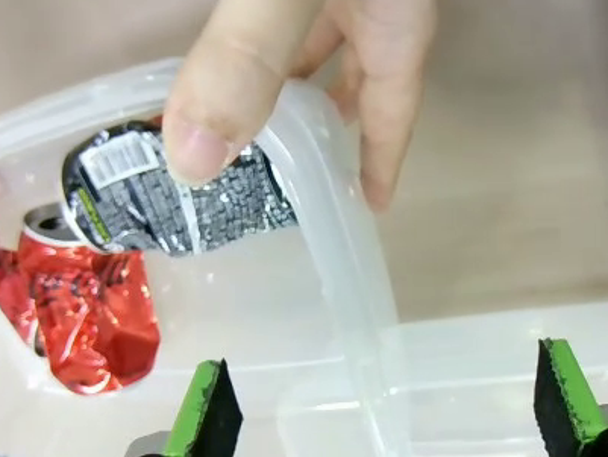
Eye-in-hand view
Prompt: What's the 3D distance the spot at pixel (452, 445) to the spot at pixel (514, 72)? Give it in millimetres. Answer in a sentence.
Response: The segment joining the spot at pixel (452, 445) and the spot at pixel (514, 72) has a length of 337 mm.

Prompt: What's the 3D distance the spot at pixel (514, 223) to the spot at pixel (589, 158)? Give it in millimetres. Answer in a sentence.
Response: The segment joining the spot at pixel (514, 223) and the spot at pixel (589, 158) has a length of 70 mm.

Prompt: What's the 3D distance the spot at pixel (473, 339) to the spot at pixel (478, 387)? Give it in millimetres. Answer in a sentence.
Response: The segment joining the spot at pixel (473, 339) and the spot at pixel (478, 387) has a length of 80 mm.

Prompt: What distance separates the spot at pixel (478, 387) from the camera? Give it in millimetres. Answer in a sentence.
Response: The range from the camera to the spot at pixel (478, 387) is 436 mm.

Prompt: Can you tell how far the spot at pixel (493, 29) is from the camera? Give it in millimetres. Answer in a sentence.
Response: The camera sees the spot at pixel (493, 29) at a depth of 316 mm.

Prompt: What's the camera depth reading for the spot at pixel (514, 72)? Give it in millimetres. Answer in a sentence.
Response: The spot at pixel (514, 72) lies at roughly 324 mm from the camera.

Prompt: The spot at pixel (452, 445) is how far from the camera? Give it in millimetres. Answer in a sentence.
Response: The spot at pixel (452, 445) lies at roughly 471 mm from the camera.

